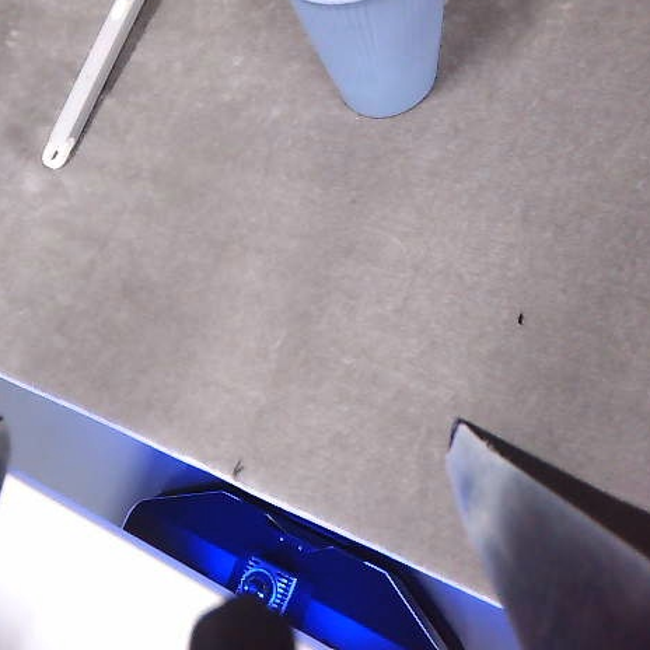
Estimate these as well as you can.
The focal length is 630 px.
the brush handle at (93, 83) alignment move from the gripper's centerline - left: 9.5 centimetres, then up: 6.1 centimetres
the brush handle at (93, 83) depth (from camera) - 43.9 centimetres
